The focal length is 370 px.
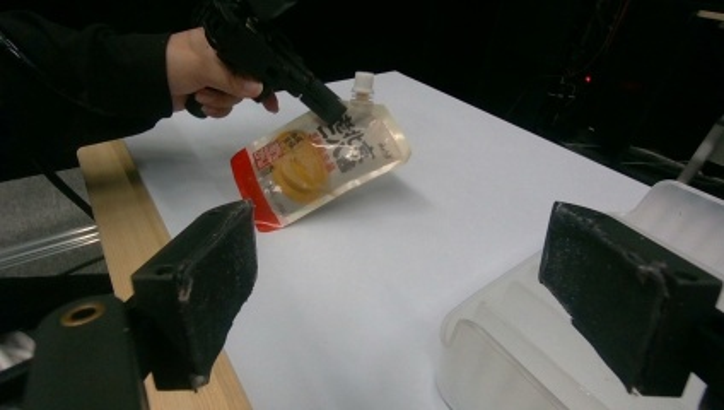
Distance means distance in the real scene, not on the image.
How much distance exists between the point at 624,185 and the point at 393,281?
336 millimetres

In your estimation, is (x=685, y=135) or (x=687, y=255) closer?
(x=687, y=255)

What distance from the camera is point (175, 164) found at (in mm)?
421

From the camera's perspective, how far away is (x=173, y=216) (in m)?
0.351

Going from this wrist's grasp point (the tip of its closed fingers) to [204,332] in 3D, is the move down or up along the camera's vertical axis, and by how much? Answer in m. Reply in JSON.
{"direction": "down", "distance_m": 0.017}

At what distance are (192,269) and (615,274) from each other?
0.260ft

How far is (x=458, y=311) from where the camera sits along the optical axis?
21.9cm

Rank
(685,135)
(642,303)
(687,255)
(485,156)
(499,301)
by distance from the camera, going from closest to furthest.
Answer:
(642,303) → (499,301) → (687,255) → (485,156) → (685,135)

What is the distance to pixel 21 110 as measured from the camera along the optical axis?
0.983 ft

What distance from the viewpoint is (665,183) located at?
28.5 centimetres

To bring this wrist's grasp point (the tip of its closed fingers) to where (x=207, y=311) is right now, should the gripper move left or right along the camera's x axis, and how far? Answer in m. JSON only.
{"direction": "left", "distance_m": 0.038}

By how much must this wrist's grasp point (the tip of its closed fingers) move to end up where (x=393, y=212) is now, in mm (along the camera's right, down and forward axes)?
(24, 2, 264)

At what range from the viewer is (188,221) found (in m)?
0.347

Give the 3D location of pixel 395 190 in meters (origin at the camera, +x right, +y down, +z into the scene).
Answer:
(0.037, -0.015, 0.408)

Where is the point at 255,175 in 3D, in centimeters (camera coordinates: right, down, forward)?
(-10.5, -2.9, 36.9)

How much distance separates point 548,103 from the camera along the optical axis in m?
1.765

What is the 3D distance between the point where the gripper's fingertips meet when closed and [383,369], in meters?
0.165

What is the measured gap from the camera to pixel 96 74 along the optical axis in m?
0.299

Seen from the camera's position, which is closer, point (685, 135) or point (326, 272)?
point (326, 272)

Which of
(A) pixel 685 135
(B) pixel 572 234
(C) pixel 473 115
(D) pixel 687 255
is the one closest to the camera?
(B) pixel 572 234

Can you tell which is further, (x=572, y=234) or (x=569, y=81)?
(x=569, y=81)

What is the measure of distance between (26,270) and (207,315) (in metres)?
1.411

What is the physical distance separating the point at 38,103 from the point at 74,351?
1.153 ft

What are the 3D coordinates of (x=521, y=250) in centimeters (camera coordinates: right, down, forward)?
(14.8, 4.2, 34.3)

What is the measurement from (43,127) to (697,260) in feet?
1.757

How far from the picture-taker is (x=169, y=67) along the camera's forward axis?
312mm

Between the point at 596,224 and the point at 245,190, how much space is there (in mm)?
334
